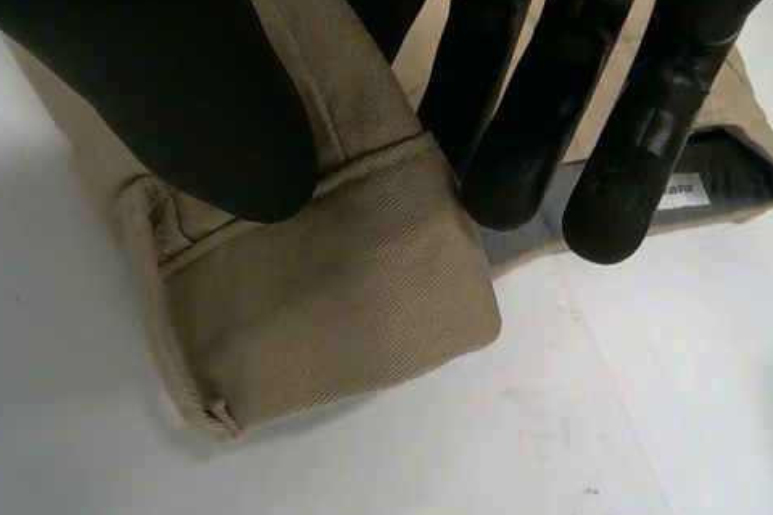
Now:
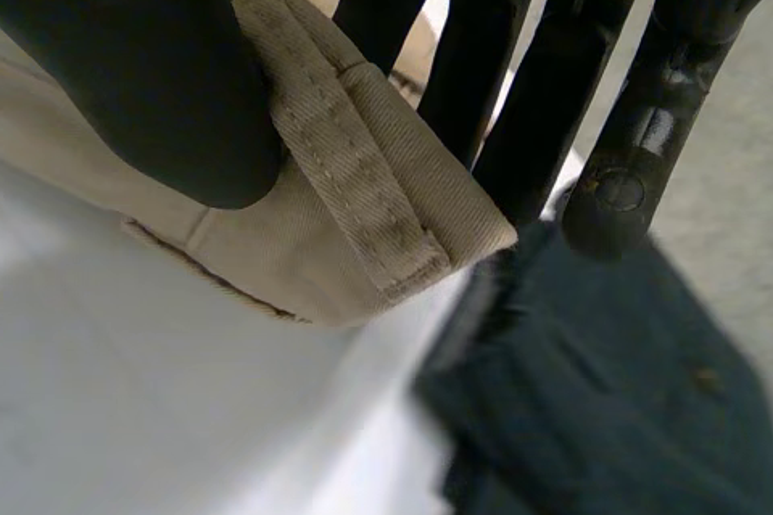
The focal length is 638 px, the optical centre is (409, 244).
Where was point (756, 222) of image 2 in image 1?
out of view
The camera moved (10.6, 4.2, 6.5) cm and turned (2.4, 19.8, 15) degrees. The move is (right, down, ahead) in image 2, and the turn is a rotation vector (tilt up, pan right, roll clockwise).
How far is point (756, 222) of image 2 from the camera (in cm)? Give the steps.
Match in image 1: out of view, so can't triangulate
Depth ≈ 61.3 cm
